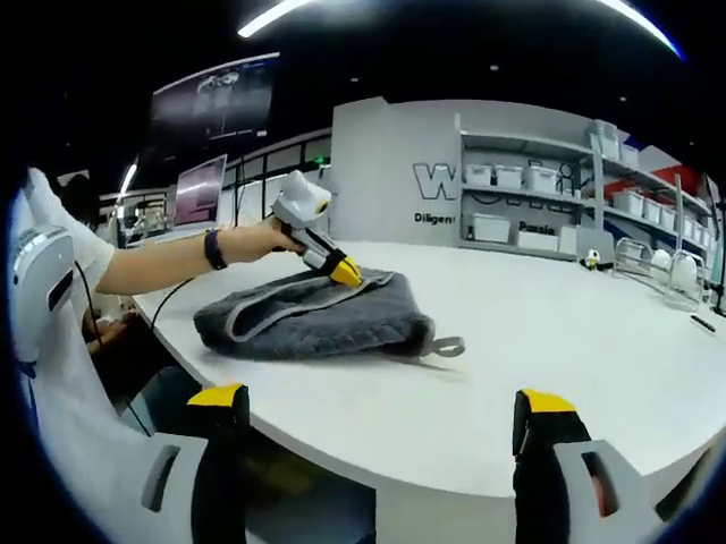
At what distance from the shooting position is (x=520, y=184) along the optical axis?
192.9cm

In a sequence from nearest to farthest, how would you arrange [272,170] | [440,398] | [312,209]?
1. [440,398]
2. [312,209]
3. [272,170]

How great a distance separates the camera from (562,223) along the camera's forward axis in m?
2.17

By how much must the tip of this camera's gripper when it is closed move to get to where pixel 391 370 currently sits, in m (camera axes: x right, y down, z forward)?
(0.006, 0.030, 0.089)

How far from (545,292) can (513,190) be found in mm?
1950

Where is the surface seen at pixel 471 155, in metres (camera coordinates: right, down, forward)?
(1.170, -1.504, 2.432)

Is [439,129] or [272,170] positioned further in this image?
[272,170]

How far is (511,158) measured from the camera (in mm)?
2257

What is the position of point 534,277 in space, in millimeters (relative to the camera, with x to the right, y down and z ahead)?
(483, -11, 604)

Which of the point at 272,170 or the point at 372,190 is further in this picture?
the point at 272,170

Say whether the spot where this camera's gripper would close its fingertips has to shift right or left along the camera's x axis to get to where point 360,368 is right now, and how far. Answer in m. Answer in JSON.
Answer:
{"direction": "left", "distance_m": 0.024}

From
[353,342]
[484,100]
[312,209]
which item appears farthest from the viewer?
[484,100]

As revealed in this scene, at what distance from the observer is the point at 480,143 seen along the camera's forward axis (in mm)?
2120

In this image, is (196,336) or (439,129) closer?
(196,336)

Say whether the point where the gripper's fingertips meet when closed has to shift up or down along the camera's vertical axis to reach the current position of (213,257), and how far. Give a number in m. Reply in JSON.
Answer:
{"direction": "up", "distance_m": 0.089}

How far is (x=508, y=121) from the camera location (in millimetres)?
2152

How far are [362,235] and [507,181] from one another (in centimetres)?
189.1

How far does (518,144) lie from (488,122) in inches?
26.02

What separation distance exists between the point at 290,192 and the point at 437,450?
13.75 inches

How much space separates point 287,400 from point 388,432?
0.08 meters

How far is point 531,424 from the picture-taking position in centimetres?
6.4

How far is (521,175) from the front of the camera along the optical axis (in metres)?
1.97

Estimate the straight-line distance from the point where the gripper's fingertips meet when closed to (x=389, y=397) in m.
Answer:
0.07

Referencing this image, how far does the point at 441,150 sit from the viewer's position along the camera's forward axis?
2.57m

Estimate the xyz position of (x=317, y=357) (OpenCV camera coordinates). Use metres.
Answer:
(-0.059, 0.080, 0.235)

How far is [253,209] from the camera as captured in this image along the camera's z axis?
4.69 m

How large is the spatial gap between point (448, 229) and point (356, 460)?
9.519 feet
